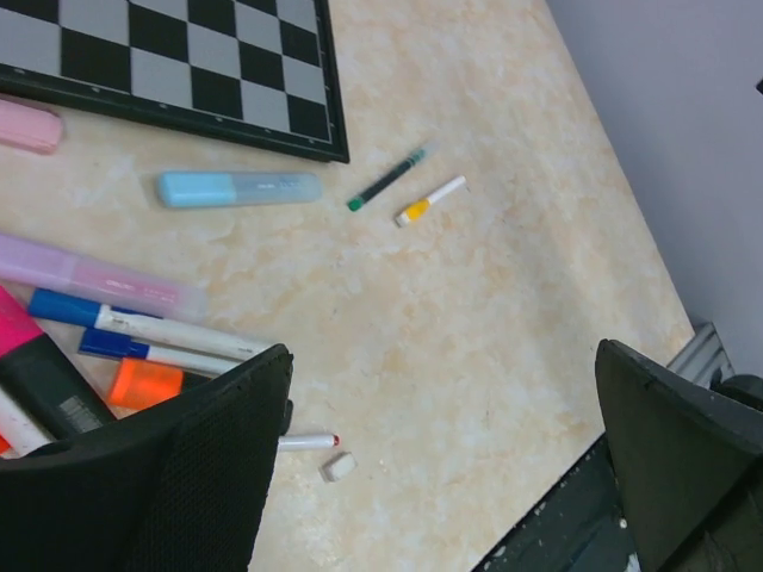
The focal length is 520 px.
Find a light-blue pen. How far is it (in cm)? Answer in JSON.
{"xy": [190, 190], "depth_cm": 33.3}
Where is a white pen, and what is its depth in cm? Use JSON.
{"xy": [56, 306], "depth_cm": 27.0}
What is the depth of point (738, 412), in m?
0.092
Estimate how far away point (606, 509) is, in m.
0.528
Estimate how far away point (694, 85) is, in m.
0.772
